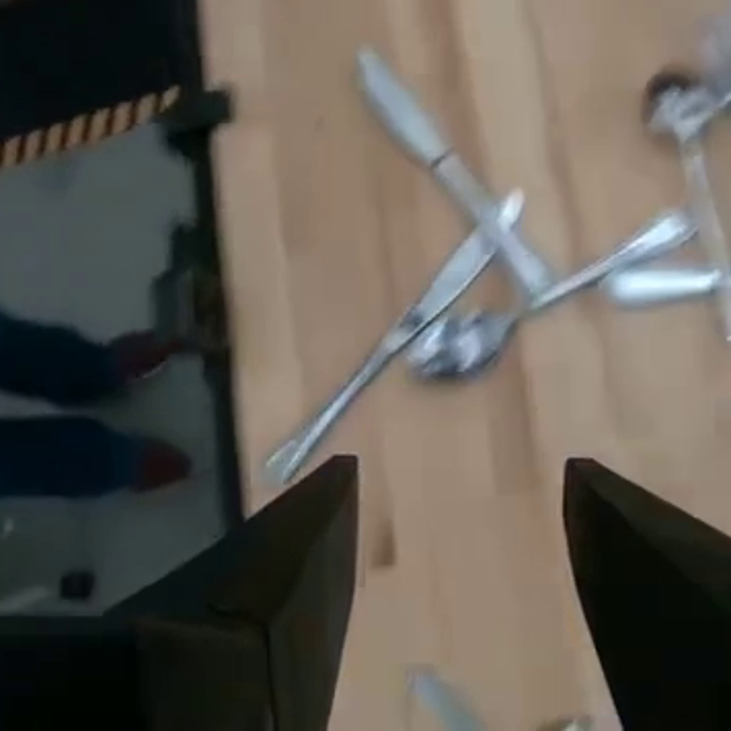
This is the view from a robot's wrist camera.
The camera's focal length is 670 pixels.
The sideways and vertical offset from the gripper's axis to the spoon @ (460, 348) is 24 mm right and 72 mm down.
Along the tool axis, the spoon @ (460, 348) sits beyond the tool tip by 272 mm.
